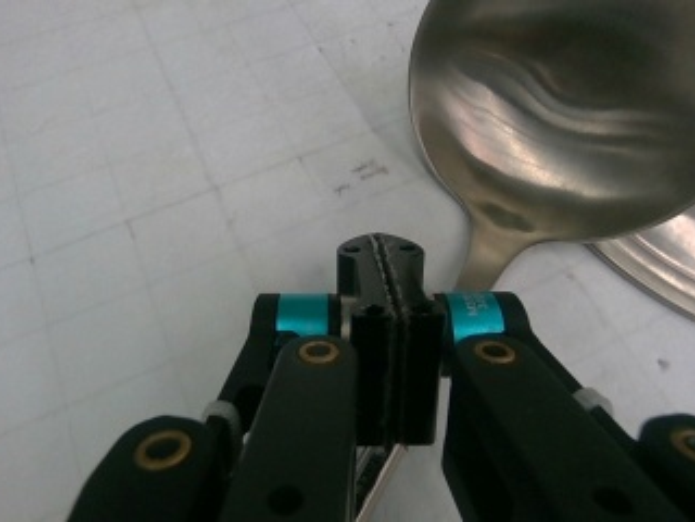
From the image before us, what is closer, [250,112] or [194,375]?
[194,375]

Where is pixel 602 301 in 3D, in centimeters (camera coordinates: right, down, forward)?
(6.1, 1.0, 11.6)

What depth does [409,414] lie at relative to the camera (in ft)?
0.251

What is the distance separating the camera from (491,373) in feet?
0.206

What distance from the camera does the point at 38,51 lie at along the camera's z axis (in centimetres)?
14.1

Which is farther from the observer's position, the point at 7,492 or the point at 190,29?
the point at 190,29

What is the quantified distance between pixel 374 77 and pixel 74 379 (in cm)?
11.2

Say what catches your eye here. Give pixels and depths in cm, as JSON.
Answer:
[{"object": "bowl", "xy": [596, 109], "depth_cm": 11.5}]

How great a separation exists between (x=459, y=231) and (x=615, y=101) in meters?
0.045

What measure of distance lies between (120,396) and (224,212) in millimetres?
49

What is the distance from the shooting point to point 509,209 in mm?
122

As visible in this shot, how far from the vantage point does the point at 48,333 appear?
0.106 metres

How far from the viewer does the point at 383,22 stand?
0.492ft

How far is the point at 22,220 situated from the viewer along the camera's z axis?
117 mm

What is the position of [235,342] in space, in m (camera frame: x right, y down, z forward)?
(-0.026, 0.019, 0.107)

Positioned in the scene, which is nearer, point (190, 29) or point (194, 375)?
point (194, 375)

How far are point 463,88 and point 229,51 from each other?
72 millimetres

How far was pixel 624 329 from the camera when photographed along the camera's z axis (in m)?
0.113
